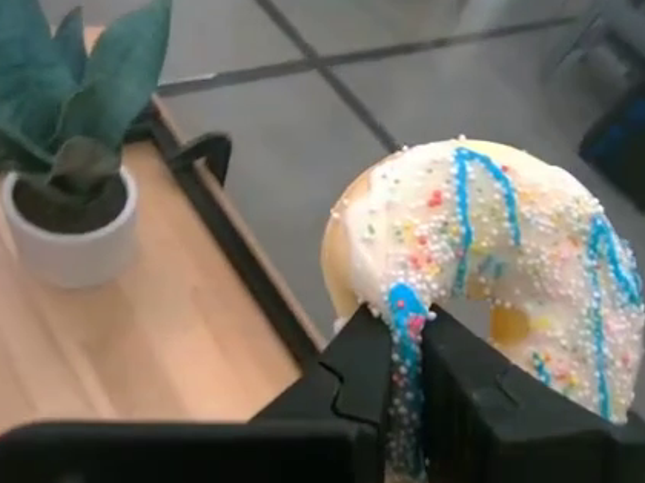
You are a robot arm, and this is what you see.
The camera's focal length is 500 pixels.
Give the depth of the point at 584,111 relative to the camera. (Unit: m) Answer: Approx. 2.75m
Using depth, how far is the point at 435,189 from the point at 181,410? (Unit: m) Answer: Approx. 0.37m
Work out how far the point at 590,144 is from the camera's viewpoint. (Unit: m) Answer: Approx. 2.54m
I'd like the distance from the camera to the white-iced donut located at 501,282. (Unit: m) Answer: Approx. 0.11m
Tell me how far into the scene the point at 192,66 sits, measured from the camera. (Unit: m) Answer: Approx. 1.96m
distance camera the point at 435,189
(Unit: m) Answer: Approx. 0.10m
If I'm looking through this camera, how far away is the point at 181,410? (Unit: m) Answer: Approx. 0.41m
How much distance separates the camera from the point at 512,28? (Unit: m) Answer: Approx. 3.09m
